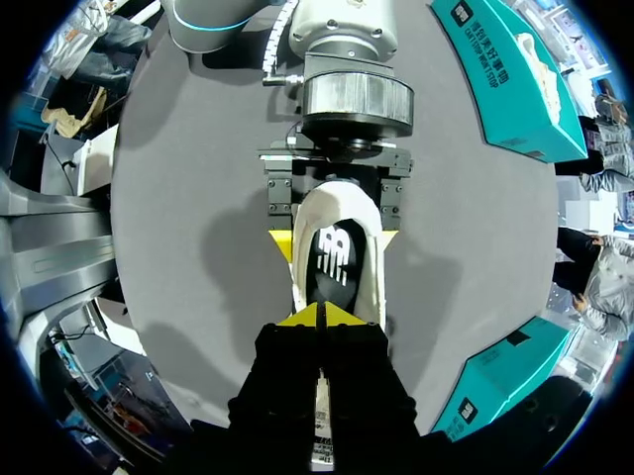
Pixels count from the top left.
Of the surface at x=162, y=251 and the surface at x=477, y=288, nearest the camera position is the surface at x=162, y=251.
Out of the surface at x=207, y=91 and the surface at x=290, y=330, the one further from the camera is the surface at x=207, y=91.
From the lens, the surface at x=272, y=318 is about 24.2 centimeters away.
